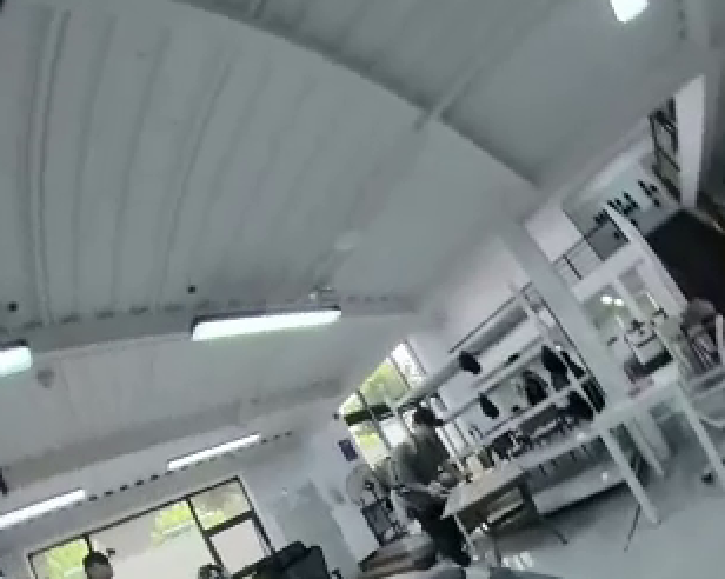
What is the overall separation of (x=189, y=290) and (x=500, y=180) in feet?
8.64

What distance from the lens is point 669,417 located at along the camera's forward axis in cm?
222.4

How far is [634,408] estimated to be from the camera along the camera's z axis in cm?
149.4

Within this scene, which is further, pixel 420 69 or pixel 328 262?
pixel 328 262

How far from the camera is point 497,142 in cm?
270.5

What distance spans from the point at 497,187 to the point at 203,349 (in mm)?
2950

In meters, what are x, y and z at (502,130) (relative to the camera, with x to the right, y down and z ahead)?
(0.991, -1.275, 2.622)

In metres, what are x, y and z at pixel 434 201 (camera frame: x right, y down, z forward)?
(0.565, -0.746, 2.997)

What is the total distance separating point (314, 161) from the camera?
2271mm

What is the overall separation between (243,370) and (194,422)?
0.87 m

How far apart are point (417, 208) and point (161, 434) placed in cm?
336.6

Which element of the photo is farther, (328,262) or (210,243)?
(328,262)

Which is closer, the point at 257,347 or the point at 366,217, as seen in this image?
the point at 366,217

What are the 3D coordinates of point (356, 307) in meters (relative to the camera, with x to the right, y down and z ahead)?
(-0.061, 0.172, 3.667)

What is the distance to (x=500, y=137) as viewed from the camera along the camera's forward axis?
267.7cm

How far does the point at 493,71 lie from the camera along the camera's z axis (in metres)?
2.15

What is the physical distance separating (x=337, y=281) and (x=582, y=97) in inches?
102.32

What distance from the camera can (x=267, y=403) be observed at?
432.6cm

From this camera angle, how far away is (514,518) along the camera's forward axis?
2.21 meters

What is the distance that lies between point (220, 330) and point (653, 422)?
3.45m

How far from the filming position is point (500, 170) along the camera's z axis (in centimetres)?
273.1
